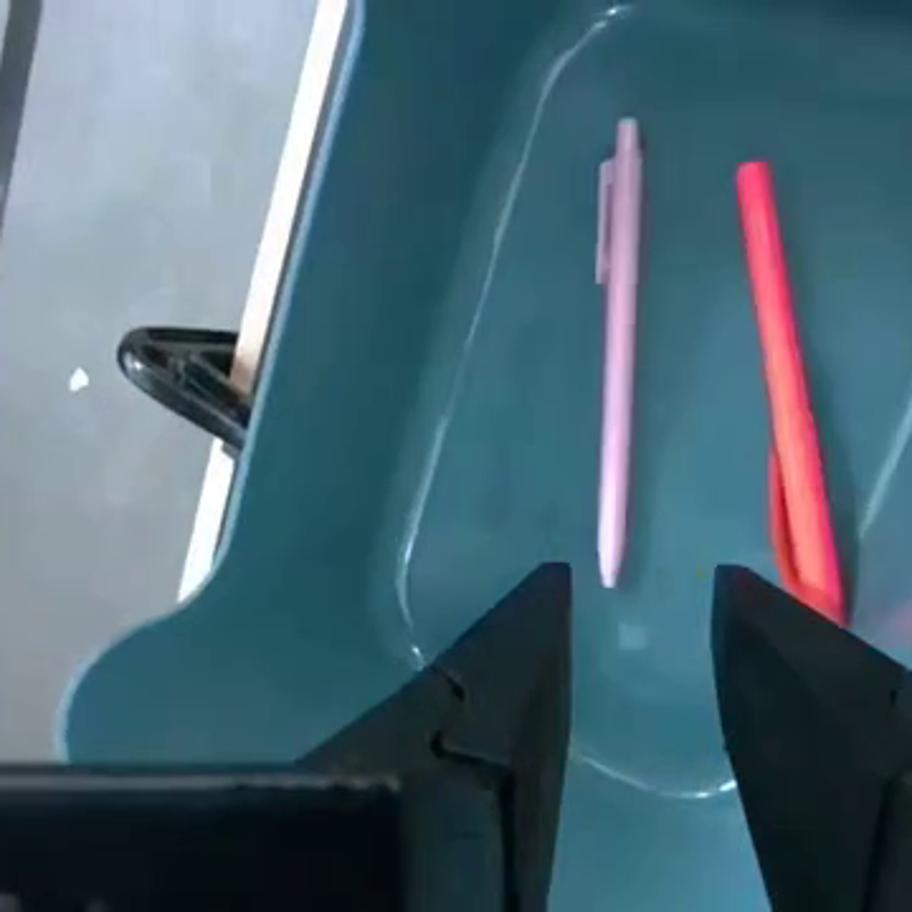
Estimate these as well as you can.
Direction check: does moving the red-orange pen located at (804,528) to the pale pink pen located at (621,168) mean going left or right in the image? left
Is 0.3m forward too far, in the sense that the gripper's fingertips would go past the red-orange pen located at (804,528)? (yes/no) yes
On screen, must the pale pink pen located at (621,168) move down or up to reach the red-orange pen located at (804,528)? down
